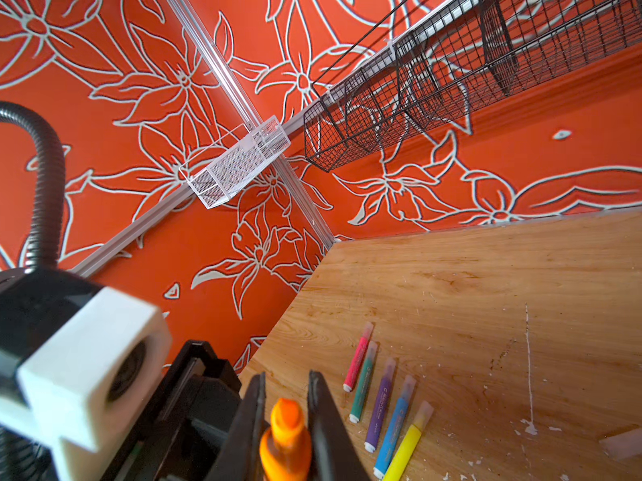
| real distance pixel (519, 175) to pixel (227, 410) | 63.6 cm |
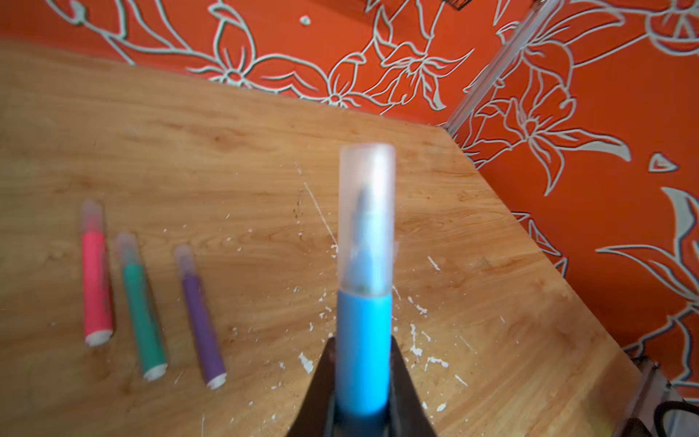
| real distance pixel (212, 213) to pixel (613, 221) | 80.9 cm |
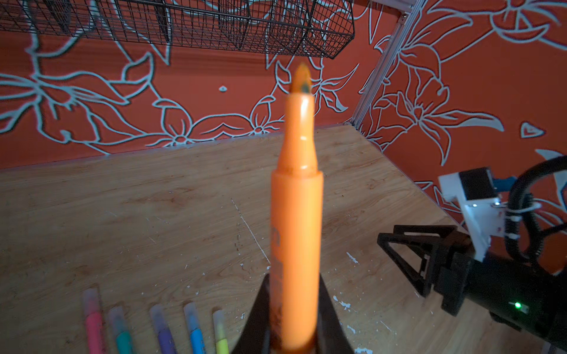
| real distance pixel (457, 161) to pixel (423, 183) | 12.7 cm |
